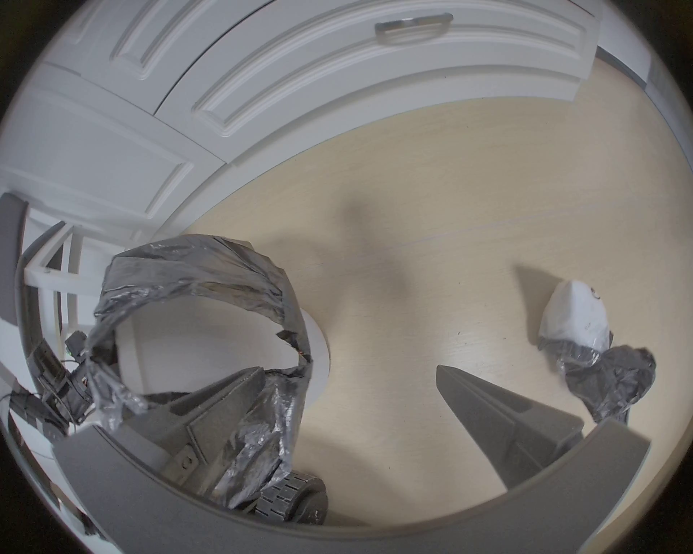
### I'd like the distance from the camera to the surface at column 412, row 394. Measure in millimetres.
216 millimetres

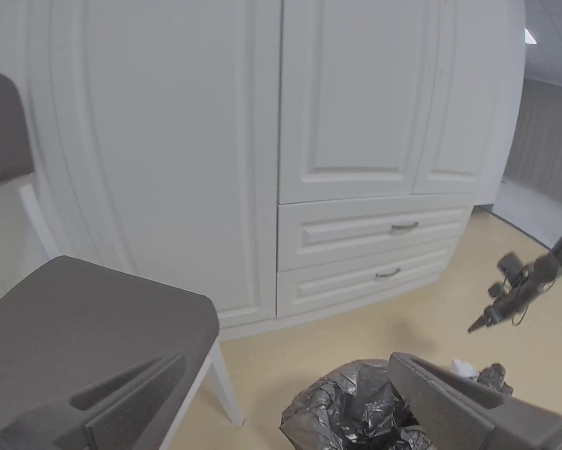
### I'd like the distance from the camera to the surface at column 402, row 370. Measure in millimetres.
73 millimetres

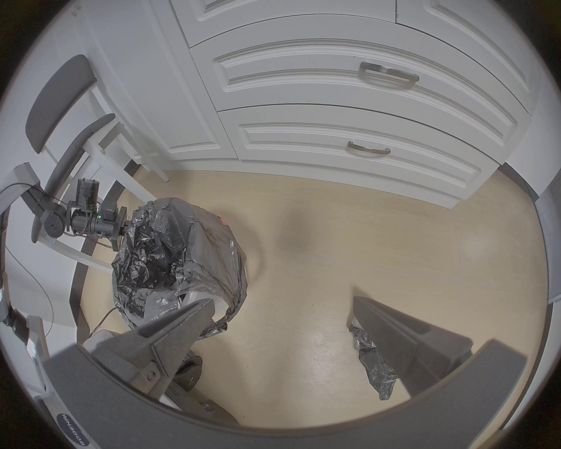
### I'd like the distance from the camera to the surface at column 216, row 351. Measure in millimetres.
315 millimetres

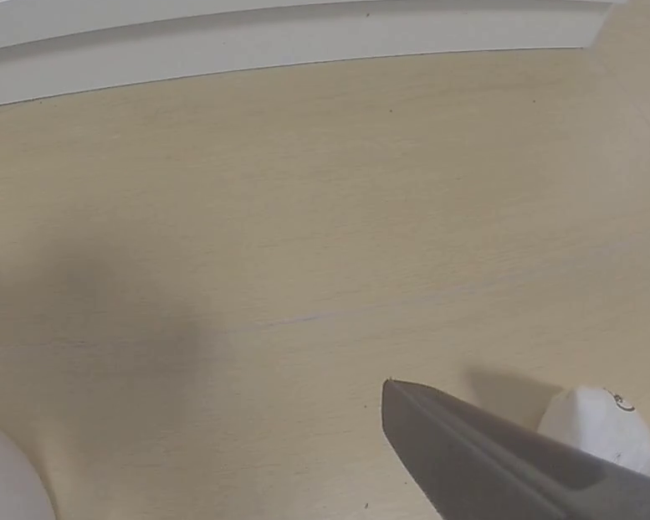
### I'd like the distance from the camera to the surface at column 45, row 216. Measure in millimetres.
307 millimetres

